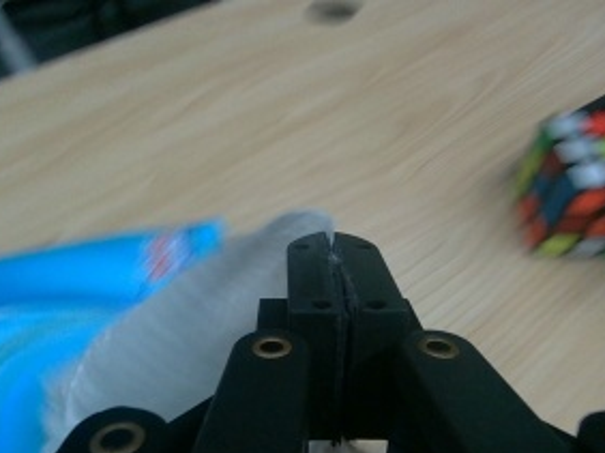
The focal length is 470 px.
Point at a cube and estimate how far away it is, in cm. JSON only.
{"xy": [593, 157], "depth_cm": 23.0}
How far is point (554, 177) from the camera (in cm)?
24.4
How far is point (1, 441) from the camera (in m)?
0.142
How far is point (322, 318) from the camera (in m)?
0.079
